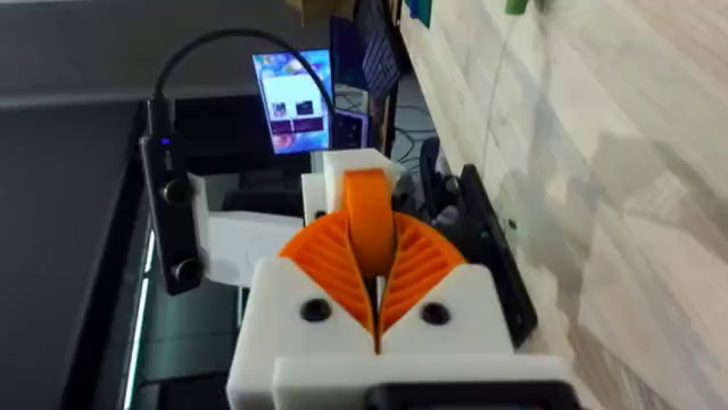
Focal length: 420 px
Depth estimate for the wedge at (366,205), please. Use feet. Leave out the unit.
0.6
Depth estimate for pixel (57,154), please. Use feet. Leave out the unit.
8.4
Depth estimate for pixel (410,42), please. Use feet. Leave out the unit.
2.5
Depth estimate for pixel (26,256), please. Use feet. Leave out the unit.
7.2
